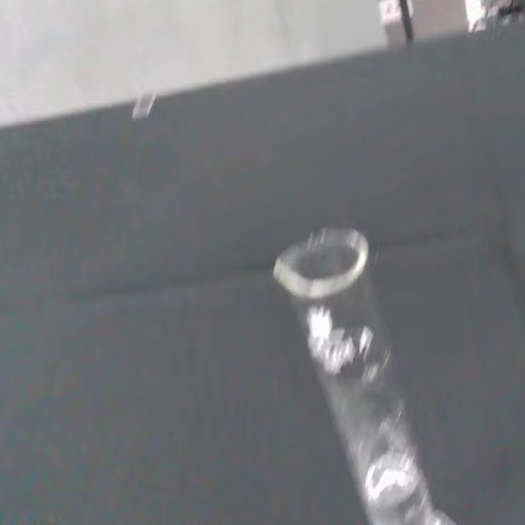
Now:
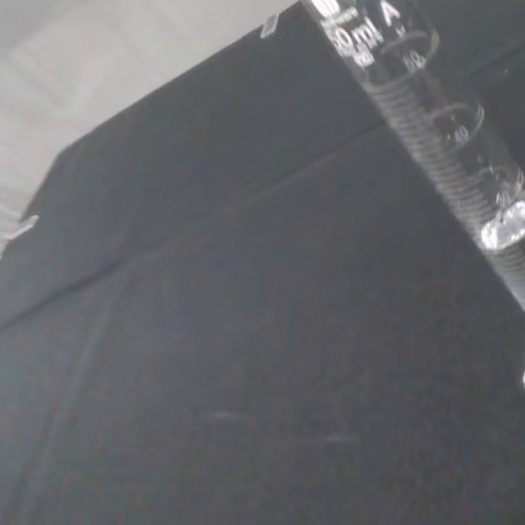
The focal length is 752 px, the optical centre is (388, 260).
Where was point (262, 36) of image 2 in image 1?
[134, 113]
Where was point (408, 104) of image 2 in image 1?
[353, 400]
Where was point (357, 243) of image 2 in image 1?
[211, 393]
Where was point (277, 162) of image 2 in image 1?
[136, 269]
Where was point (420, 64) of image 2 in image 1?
[372, 374]
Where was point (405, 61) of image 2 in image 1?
[364, 375]
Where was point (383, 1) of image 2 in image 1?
[363, 335]
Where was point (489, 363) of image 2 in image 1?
out of view
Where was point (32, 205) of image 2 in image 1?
out of view
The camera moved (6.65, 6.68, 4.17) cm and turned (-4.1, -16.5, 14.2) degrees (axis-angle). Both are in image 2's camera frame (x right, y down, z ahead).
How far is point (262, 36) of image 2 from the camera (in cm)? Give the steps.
In image 1: (134, 113)
Lens distortion: small
With the camera's turn undone = (134, 113) rotated by (4.1, 16.5, -14.2) degrees = (323, 105)
Shift in y = 105 - 36 = 69 px
Pixels from centre = 105 - 260 = -155 px
Depth = (focal length · move down - pixels from centre · move ahead) / shift = (752 · 6.68 - (-155) · 4.17) / 69 = (5023.36 - (-646.35)) / 69 = 5669.71 / 69 = 82.2 cm
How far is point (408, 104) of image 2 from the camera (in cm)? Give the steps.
In image 1: (353, 400)
Lens distortion: small
With the camera's turn undone = (353, 400) rotated by (4.1, 16.5, -14.2) degrees = (600, 326)
Shift in y = 326 - 104 = 222 px
Pixels from centre = 326 - 260 = 66 px
Depth = (focal length · move down - pixels from centre · move ahead) / shift = (752 · 6.68 - 66 · 4.17) / 222 = (5023.36 - 275.22) / 222 = 4748.14 / 222 = 21.4 cm
